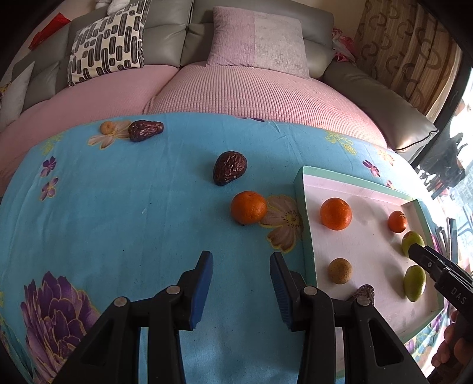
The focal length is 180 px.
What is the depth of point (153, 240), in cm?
15.9
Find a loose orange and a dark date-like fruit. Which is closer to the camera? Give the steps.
Loose orange: at (249, 207), depth ≈ 17.0 cm
Dark date-like fruit: at (230, 168), depth ≈ 19.7 cm
Compare the depths: 17.0 < 19.7
Answer: loose orange
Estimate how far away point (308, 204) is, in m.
0.209
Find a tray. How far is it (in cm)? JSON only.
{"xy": [302, 207], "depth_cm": 18.6}
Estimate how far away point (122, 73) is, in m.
0.419
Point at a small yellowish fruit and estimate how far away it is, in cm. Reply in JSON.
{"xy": [106, 127], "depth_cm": 22.2}
